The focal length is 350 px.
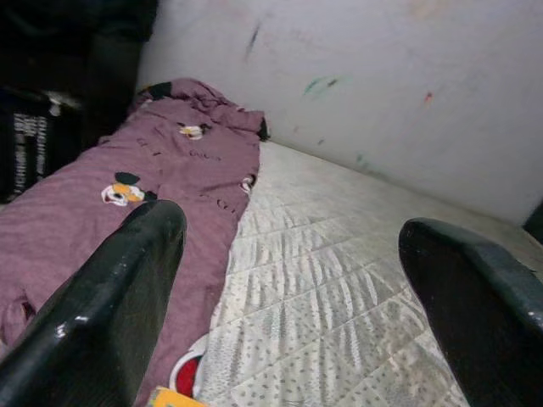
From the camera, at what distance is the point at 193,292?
1.794 ft

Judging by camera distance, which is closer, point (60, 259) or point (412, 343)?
point (60, 259)

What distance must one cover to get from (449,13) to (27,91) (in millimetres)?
1437

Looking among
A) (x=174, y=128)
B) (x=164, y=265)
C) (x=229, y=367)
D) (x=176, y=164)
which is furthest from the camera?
(x=174, y=128)

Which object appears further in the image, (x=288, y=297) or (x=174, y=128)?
(x=174, y=128)

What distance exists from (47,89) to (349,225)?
0.99 metres

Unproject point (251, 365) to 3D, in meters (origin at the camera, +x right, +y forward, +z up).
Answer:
(-0.035, 0.508, -0.242)

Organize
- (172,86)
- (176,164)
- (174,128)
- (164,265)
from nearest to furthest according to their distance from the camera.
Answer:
1. (164,265)
2. (176,164)
3. (174,128)
4. (172,86)

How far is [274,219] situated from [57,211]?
480 millimetres

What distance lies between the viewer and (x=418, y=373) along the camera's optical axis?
60.0cm

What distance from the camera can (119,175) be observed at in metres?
0.79

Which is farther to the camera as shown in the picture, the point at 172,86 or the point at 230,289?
the point at 172,86

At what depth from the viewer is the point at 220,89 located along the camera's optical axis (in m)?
1.38

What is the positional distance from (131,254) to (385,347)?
0.66 metres

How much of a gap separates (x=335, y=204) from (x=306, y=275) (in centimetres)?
42.5

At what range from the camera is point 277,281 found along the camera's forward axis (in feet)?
2.25

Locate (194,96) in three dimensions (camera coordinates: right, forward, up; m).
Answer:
(-0.305, 1.304, 0.403)

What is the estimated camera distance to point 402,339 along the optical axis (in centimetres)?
66.2

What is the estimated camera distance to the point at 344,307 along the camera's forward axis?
685 mm

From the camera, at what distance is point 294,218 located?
0.94 meters

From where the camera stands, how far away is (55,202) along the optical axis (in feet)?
2.13

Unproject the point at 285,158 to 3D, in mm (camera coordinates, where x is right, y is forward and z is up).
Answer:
(41, 1320, 166)

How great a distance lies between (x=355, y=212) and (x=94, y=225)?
765 mm
